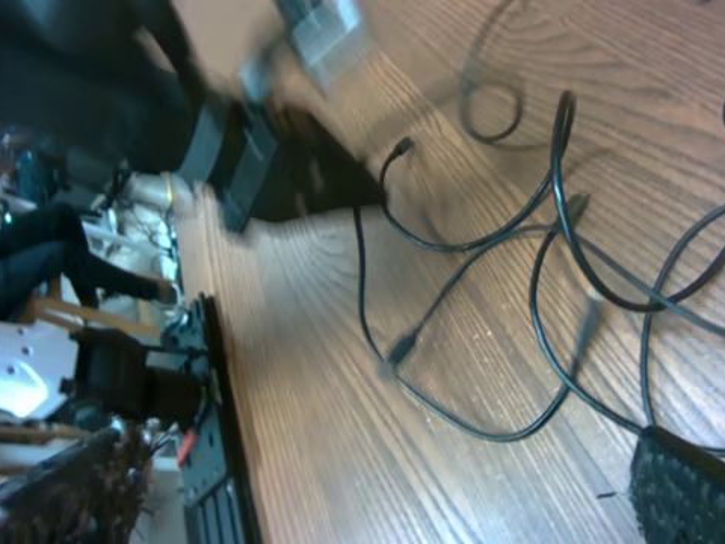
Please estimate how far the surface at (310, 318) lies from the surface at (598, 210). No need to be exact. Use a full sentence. The surface at (598, 210) lies at a distance from the surface at (310, 318) of about 29 centimeters.
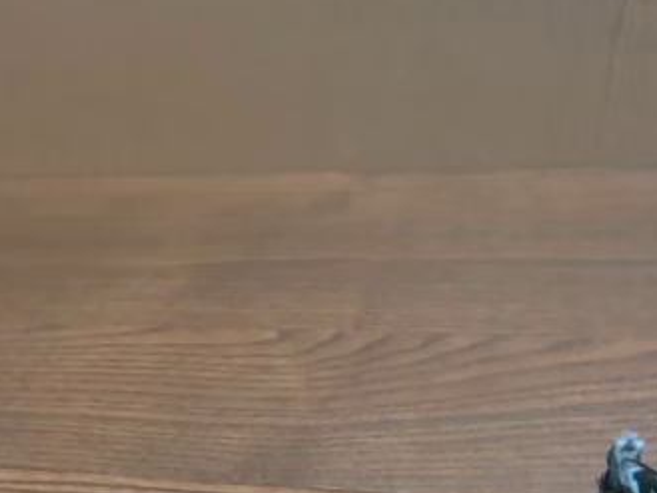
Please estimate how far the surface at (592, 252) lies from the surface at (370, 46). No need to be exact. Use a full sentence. The surface at (370, 46) lies at a distance from the surface at (592, 252) of about 25 centimeters.
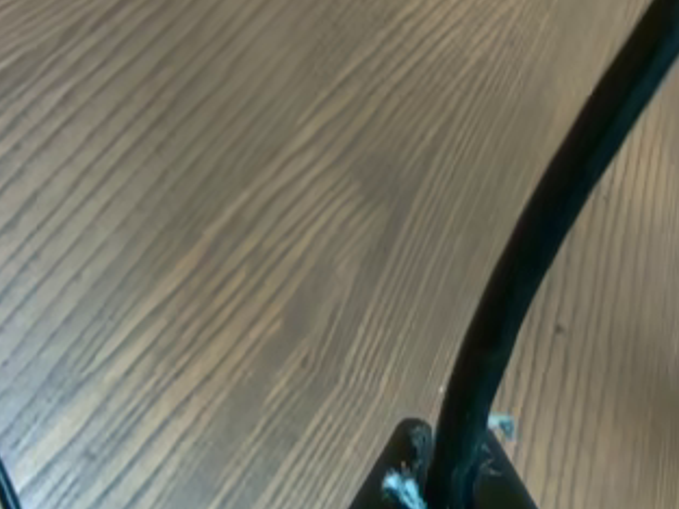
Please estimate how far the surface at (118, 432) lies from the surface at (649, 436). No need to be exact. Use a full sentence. The surface at (649, 436) lies at a distance from the surface at (118, 432) of about 29 centimeters.
